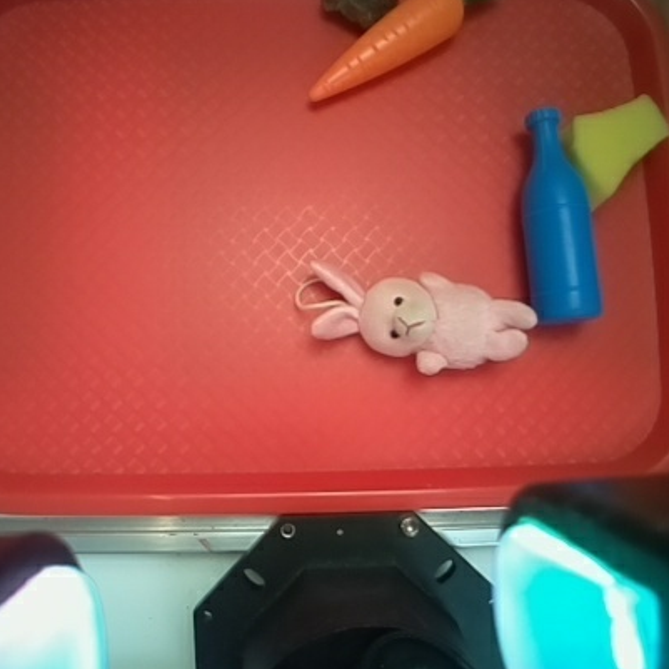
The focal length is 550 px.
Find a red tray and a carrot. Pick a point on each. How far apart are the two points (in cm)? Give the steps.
Red tray: at (129, 297), depth ≈ 28.6 cm
Carrot: at (397, 34), depth ≈ 27.8 cm
Gap across the image ≈ 19.5 cm
Depth gap = 28.6 - 27.8 = 0.8 cm
Distance = √(gap across the image² + depth gap²) = √(19.5² + 0.8²) = 19.5 cm
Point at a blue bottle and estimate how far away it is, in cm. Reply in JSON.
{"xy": [556, 229], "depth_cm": 26.5}
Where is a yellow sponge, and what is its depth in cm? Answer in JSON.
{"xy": [618, 144], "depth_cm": 26.6}
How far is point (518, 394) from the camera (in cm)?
28.6
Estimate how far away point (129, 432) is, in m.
0.282
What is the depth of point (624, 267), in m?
0.291
